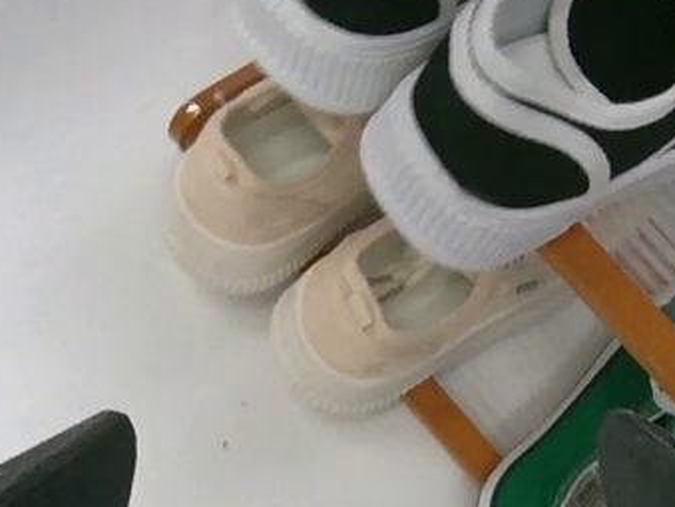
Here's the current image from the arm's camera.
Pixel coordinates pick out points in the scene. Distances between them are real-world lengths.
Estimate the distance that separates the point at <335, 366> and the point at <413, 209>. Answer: 12.0 cm
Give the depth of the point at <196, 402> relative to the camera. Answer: 41.9 cm
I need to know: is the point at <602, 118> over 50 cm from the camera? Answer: no
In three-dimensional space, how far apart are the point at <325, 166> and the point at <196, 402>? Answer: 14.8 cm
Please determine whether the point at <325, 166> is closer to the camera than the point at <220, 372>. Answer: yes
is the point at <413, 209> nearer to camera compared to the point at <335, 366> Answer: yes
